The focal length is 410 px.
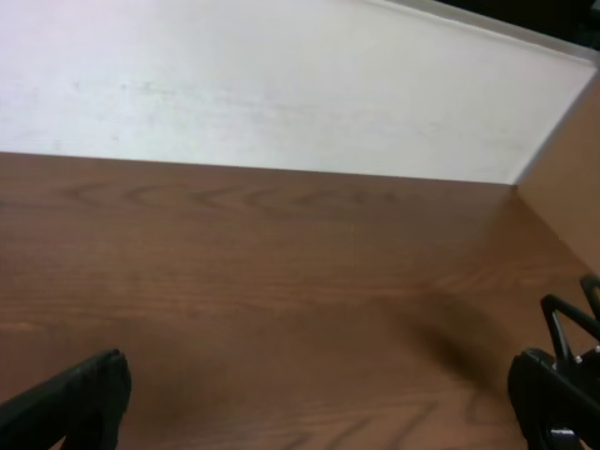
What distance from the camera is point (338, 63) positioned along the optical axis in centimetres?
74.1

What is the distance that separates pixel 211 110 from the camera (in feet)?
2.425

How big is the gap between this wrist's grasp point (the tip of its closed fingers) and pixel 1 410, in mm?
59

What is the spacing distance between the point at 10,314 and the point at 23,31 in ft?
1.276

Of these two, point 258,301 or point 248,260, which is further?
point 248,260

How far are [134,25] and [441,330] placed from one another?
674 millimetres

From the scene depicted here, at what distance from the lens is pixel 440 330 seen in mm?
658

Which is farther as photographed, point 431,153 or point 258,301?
point 431,153

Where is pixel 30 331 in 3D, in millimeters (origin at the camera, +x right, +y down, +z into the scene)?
(-312, 124, 485)

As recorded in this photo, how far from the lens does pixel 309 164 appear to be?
88.5 cm

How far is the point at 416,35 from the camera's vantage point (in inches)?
29.32

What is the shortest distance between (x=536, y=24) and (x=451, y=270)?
593 millimetres

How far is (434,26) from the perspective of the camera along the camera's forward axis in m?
0.741

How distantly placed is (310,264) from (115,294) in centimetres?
29.8

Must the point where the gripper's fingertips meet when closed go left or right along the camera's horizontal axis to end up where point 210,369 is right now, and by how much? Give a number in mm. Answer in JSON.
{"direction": "left", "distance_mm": 114}

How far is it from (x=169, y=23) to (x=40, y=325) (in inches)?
18.00

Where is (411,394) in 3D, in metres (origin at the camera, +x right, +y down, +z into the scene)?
(0.156, 0.236, 0.556)

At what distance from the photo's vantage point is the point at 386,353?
23.49 inches

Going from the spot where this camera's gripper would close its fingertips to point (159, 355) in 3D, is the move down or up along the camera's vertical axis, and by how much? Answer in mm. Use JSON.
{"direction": "down", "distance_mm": 126}

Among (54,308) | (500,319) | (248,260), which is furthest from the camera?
(500,319)

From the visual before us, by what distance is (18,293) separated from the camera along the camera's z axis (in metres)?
0.516

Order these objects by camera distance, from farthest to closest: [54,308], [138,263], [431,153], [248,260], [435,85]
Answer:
[431,153], [435,85], [248,260], [138,263], [54,308]

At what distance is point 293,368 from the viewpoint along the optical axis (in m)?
0.539

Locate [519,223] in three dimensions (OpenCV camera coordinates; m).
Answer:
(0.553, -0.005, 0.991)

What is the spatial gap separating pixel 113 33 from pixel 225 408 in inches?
21.67

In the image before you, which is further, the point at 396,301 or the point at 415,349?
the point at 396,301

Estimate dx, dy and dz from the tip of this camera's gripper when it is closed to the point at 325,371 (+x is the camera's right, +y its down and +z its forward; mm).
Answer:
(31, 165, 453)
